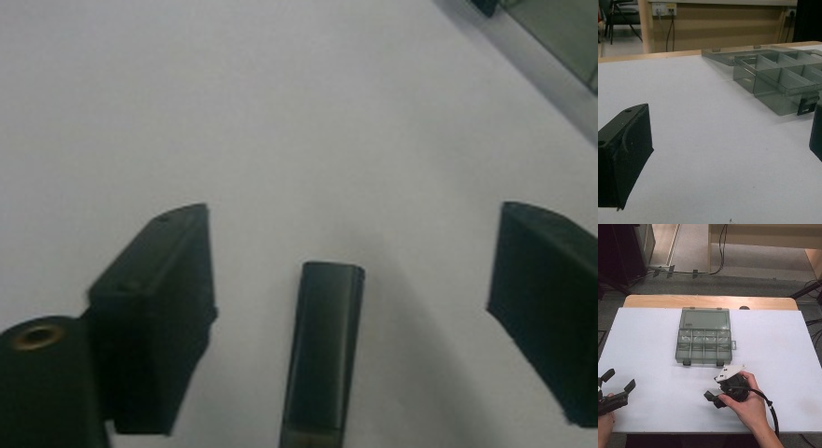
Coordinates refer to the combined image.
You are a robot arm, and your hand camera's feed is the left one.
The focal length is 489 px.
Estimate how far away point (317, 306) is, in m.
0.136
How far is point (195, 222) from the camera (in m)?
0.091
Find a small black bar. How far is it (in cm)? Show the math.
Position in the image: (321, 375)
Edge pixels: (290, 374), (349, 381)
Size in the image = √((349 − 290)² + (381 − 374)²) = 59 px
Physical size ≈ 1.6 cm
Distance from the camera = focal length × physical size / size in the image = 489 × 1.6 / 59 = 13.3 cm
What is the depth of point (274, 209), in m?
0.158
